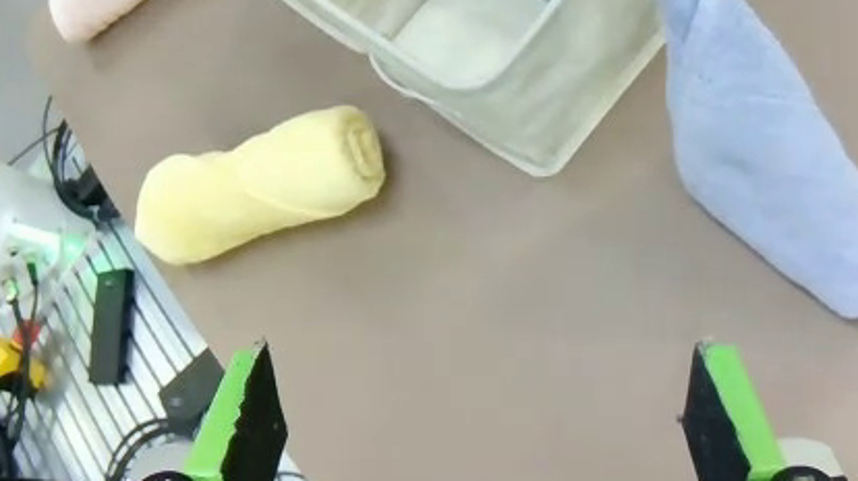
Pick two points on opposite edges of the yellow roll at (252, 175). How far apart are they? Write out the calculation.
Real span ≈ 7.6 cm
Opposite edges: (242, 144), (271, 230)
Span in pixels = √((271 − 242)² + (230 − 144)²) = 91 px
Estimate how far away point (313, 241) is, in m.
0.63
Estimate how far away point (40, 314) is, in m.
0.93
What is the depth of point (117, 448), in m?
0.80
